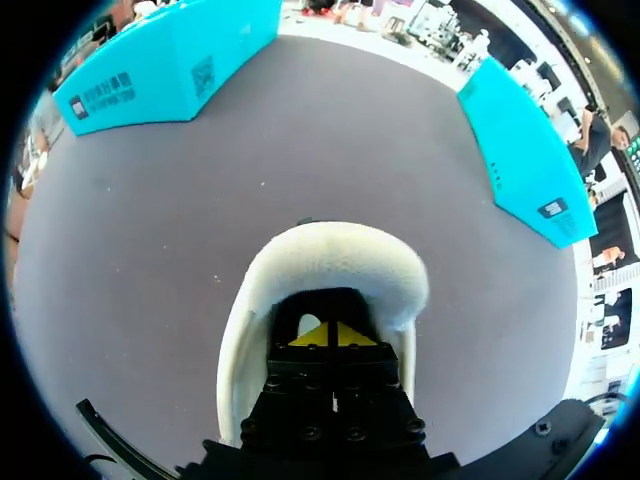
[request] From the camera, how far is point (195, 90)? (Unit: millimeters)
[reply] It's 140 mm away.
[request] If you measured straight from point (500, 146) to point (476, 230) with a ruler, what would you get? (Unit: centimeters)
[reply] approx 16.1 cm
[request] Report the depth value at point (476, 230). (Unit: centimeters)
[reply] Roughly 21.2 cm from the viewpoint.
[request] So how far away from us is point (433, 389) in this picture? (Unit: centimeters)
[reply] 15.1 cm.
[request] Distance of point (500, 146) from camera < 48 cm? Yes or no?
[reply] yes
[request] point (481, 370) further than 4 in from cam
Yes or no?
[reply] yes
